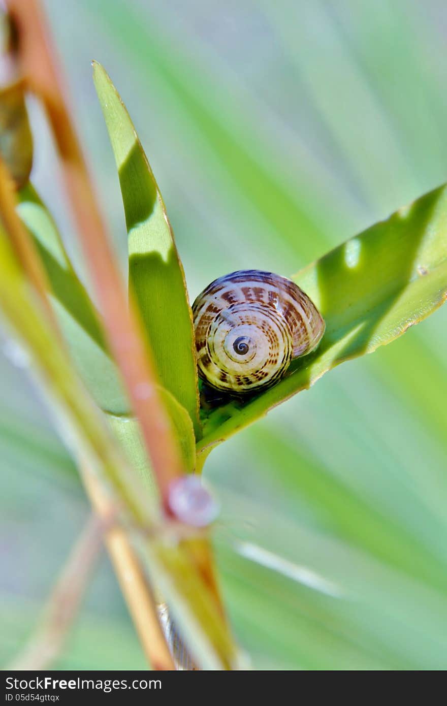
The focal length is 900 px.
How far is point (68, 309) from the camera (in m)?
0.080
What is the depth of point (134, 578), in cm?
7.7
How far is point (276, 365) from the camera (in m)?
0.123
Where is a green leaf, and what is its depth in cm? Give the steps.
Pixel: (152, 257)
Edges: (99, 65), (197, 435)
Size in the image = sqrt((197 - 99)^2 + (435 - 65)^2) = 383 px
True size: about 3.9 cm
Distance = focal length * true size / size in the image = 900 * 3.9 / 383 = 9.2 cm
